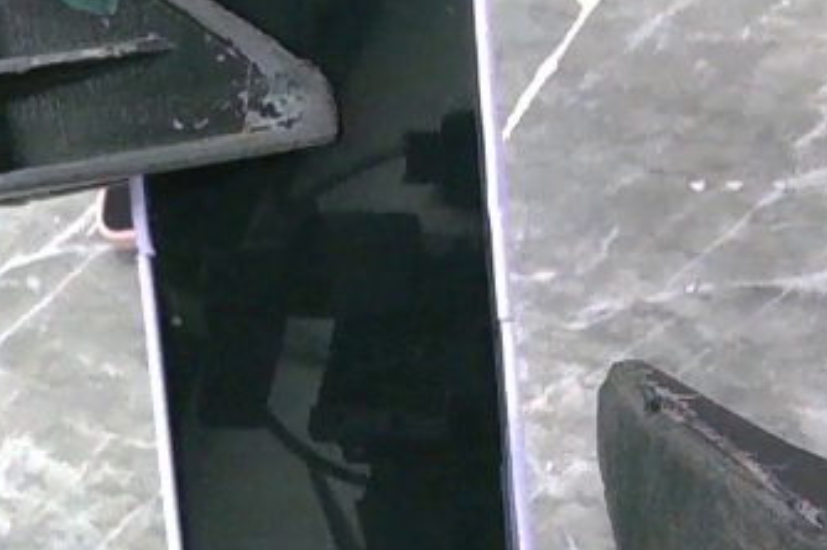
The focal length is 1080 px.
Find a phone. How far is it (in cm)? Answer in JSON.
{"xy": [325, 253], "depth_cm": 21.6}
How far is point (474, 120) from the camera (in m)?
0.211
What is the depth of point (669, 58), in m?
0.365
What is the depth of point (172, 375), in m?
0.222
